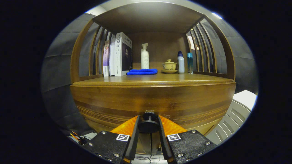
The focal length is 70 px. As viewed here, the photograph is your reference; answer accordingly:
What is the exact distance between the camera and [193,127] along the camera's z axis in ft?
0.492

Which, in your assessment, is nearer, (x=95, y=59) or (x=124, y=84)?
(x=124, y=84)

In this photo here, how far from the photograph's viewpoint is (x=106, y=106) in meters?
0.161

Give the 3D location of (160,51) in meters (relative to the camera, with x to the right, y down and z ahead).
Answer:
(0.085, -0.258, 0.448)

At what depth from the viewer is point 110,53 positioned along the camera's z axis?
0.316 metres

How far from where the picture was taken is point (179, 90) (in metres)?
0.143

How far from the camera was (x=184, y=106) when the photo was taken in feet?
0.481

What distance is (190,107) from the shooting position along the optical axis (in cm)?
14.6

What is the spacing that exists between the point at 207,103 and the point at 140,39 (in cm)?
55.8

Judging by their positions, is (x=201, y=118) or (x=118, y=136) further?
(x=201, y=118)

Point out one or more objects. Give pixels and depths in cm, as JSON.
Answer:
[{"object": "small round black knob", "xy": [148, 124], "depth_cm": 11.1}, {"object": "white pump bottle", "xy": [144, 57], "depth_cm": 37.0}, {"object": "dark cap", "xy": [180, 54], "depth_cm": 34.0}, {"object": "folded blue cloth", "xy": [142, 72], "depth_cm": 33.8}, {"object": "saucer", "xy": [169, 71], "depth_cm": 35.4}, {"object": "slim blue bottle", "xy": [189, 62], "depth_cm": 36.6}]

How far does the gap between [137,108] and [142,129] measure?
55mm

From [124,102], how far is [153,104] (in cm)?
6.4

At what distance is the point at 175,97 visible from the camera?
14.6cm

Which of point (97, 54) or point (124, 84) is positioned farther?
point (97, 54)

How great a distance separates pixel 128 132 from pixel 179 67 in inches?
14.87

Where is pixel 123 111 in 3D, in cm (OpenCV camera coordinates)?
(-5.8, 6.9, 15.6)

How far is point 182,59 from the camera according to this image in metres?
0.338
